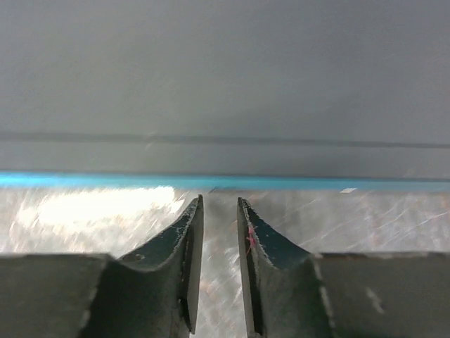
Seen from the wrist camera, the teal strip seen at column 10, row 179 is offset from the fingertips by 3.5 in to the left.
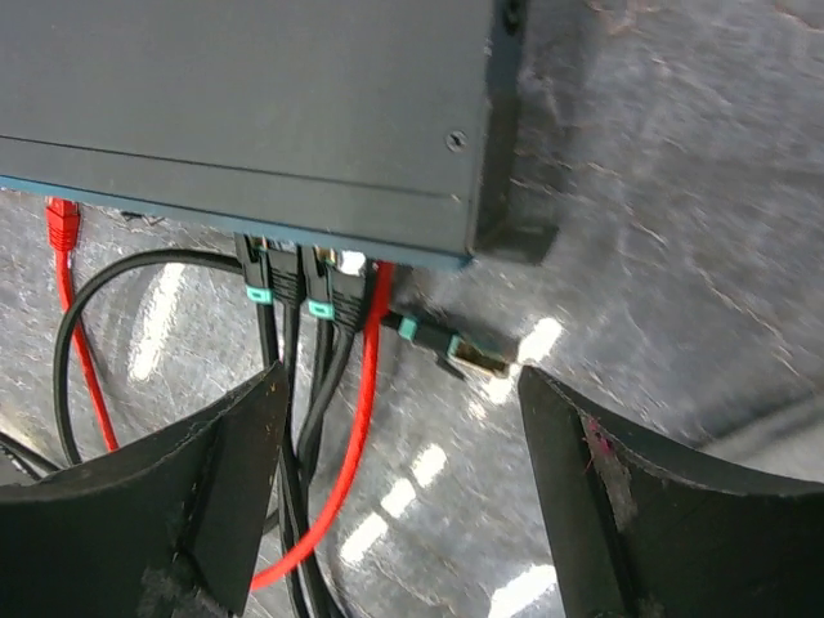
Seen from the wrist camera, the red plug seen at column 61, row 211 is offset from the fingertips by 6.8 in to the left.
